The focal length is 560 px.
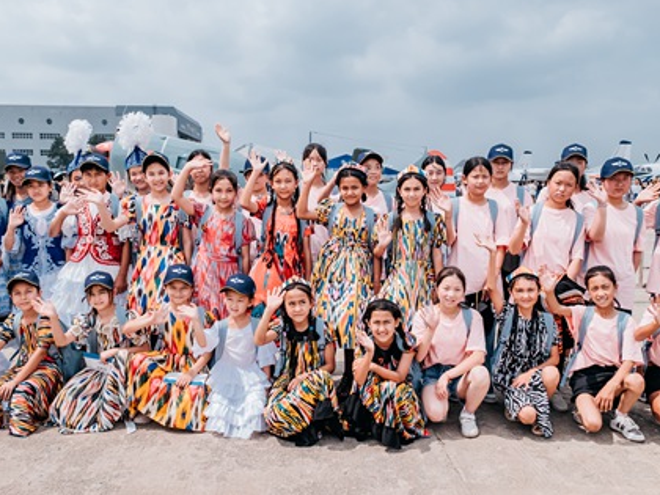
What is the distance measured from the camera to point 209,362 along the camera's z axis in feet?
13.1

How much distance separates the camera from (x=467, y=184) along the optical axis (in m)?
4.23

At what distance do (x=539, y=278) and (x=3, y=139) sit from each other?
77589 mm

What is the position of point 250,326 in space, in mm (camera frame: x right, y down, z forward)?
(-556, 549, 3870)

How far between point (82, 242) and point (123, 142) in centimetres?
177

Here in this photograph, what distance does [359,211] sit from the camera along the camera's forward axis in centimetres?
406

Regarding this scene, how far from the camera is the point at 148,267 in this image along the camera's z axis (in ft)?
13.5

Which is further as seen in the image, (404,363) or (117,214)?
(117,214)

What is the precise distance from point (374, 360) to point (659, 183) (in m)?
2.61

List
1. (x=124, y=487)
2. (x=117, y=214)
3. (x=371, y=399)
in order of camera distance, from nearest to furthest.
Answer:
1. (x=124, y=487)
2. (x=371, y=399)
3. (x=117, y=214)

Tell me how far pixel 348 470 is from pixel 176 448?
42.2 inches

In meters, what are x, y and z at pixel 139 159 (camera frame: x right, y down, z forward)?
(-1.98, -0.91, 5.72)

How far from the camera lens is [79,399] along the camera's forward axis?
3673 mm

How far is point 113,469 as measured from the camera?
10.2 ft

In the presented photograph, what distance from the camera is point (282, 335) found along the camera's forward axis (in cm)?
386

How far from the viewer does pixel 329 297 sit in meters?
3.88

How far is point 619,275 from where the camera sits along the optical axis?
414cm

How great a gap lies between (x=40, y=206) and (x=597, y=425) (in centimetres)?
437

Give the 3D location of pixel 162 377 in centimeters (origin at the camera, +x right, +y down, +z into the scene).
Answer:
(-114, 89, 375)

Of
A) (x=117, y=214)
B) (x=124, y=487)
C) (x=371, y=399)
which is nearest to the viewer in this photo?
(x=124, y=487)

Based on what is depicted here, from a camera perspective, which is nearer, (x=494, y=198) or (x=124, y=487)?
(x=124, y=487)

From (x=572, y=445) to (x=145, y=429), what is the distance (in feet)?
9.00
